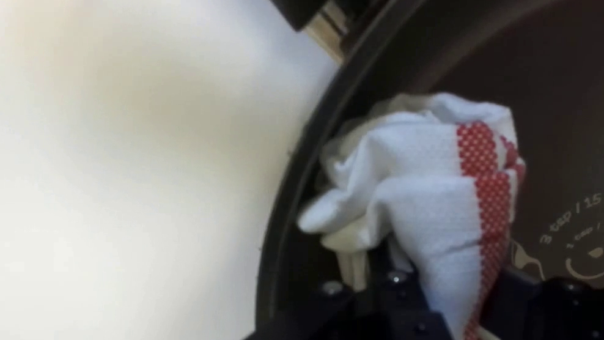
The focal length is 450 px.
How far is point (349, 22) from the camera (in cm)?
16.4
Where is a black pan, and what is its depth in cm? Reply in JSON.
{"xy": [588, 122], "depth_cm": 20.1}
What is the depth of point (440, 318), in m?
0.10
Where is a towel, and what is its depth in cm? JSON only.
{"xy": [435, 189], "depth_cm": 13.0}
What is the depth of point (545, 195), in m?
0.21
